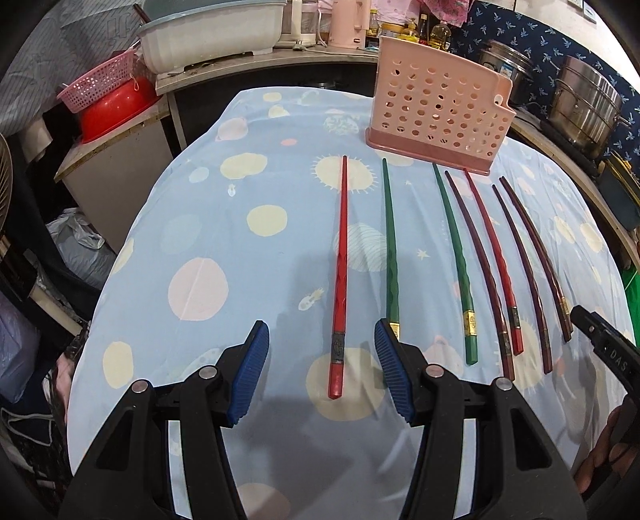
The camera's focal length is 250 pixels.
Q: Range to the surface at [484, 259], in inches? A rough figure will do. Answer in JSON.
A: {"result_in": 7}
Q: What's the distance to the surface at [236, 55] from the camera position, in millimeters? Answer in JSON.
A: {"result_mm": 485}
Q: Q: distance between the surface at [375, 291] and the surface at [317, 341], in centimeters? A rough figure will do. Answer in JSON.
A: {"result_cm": 5}
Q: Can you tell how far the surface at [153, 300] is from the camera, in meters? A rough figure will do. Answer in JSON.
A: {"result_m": 0.15}
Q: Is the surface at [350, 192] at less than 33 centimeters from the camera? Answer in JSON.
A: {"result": true}
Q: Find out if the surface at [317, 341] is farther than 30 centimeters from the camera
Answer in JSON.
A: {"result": false}
